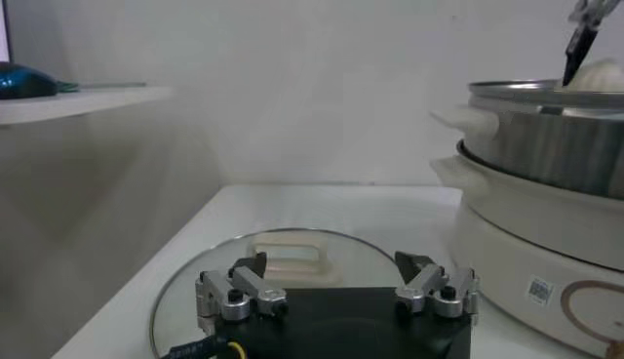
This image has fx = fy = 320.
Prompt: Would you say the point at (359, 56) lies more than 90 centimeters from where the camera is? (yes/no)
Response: No

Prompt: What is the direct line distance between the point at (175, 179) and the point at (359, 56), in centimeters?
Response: 47.5 centimeters

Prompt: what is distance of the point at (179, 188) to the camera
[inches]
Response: 28.7 inches

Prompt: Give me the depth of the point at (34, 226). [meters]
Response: 0.783 meters

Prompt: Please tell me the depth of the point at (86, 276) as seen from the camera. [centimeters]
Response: 82.6 centimeters

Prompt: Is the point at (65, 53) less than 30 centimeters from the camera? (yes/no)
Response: No

